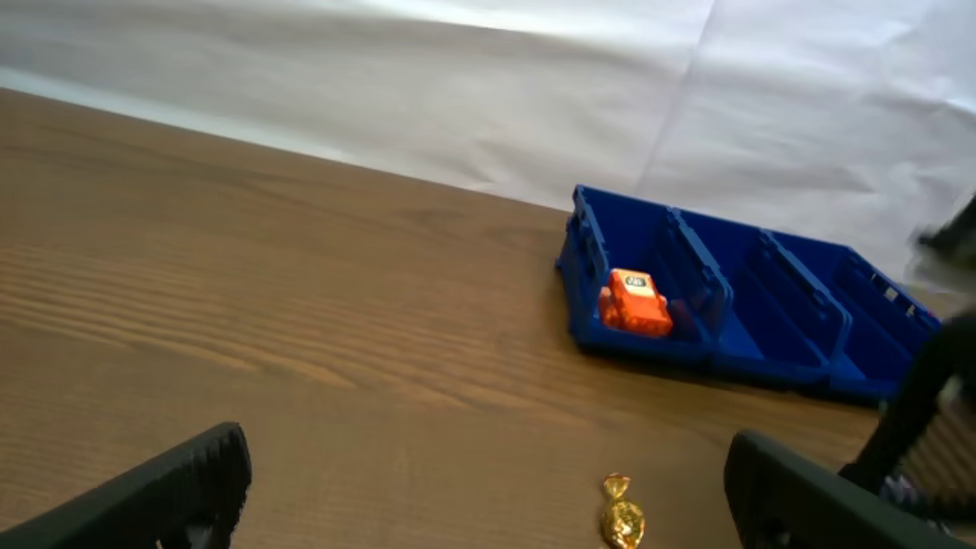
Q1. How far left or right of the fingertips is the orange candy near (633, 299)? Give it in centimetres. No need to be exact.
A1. Something like 11 cm right.

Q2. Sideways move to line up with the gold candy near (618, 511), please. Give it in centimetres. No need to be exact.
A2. 7 cm right to line up with the gold candy near (618, 511).

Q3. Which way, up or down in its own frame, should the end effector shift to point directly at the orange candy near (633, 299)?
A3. In the gripper's own frame, pointing straight at the orange candy near (633, 299) requires the gripper to move down.

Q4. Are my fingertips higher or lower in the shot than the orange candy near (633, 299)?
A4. The fingertips are lower in the shot.

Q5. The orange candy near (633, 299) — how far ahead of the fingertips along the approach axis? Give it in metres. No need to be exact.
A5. 0.28 m forward.

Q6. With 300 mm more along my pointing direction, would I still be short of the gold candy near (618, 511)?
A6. No.

